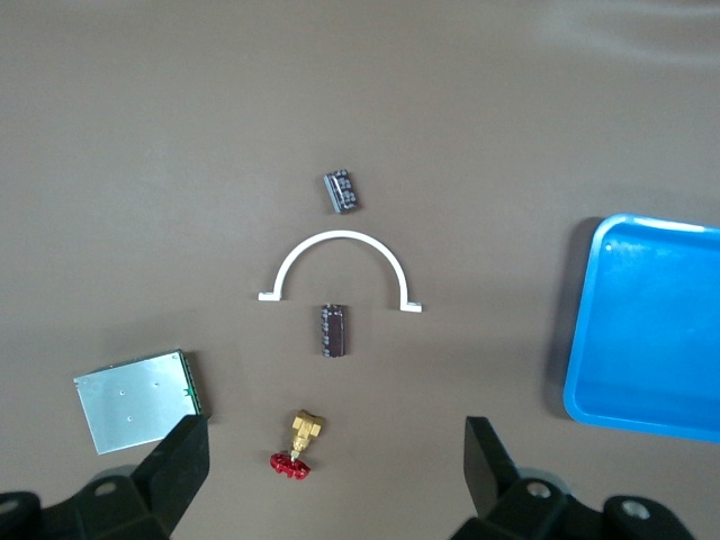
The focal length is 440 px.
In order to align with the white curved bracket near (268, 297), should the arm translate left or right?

left

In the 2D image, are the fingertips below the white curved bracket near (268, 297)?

yes

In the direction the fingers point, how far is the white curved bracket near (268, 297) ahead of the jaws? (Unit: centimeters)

36.3

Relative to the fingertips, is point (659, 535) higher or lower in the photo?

lower

